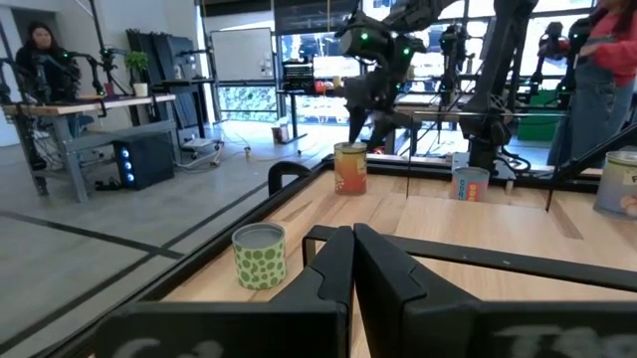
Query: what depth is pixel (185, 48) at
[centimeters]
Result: Maybe 376.9cm.
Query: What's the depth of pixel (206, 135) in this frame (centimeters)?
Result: Somewhere near 453.2cm.
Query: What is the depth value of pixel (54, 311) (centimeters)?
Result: Pixel (54, 311) sits about 147.6cm away.
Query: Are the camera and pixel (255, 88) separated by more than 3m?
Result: yes
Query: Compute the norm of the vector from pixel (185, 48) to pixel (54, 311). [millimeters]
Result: Around 3183mm.
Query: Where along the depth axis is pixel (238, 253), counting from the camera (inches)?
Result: It's about 14.9in away.
